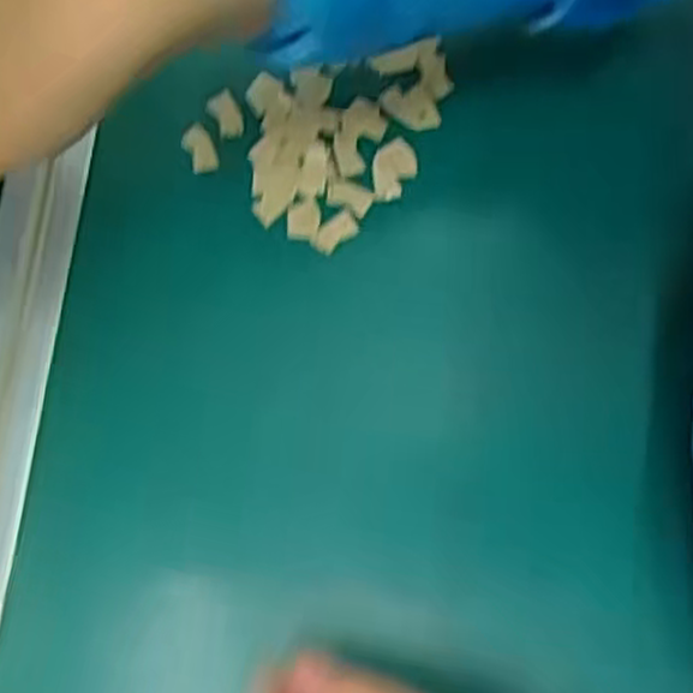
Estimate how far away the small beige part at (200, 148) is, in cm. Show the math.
Edge pixels: (191, 125), (212, 172)
Actual span ≈ 2.2 cm
Apparent span = √((212 − 191)² + (172 − 125)²) = 51 px
Focal length ≈ 930 px
Distance from the camera = focal length × actual span ÷ apparent span = 930 × 2.2 ÷ 51 = 40.1 cm
